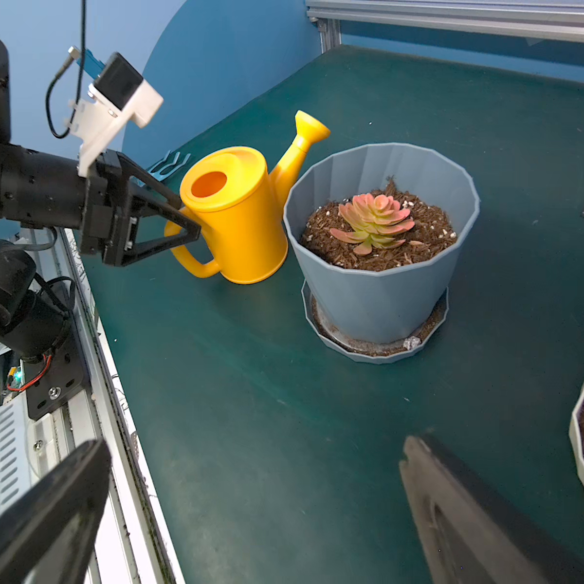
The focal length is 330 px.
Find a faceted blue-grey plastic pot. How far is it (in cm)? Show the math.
Location: (378, 305)
Opposite edges: (288, 199), (453, 270)
Apparent span = √((453 - 288)² + (270 - 199)²) = 180 px
True span ≈ 13.9 cm
Distance from the camera = focal length × true span / apparent span = 330 × 13.9 / 180 = 25.5 cm
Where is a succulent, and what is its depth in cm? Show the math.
Location: (374, 215)
Opposite edges: (344, 204), (400, 244)
Apparent span = √((400 - 344)² + (244 - 204)²) = 69 px
True span ≈ 5.9 cm
Distance from the camera = focal length × true span / apparent span = 330 × 5.9 / 69 = 28.2 cm
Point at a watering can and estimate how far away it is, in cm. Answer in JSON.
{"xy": [232, 197], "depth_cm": 32.3}
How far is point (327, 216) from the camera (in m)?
0.31
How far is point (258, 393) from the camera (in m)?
0.32
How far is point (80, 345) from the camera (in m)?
0.42
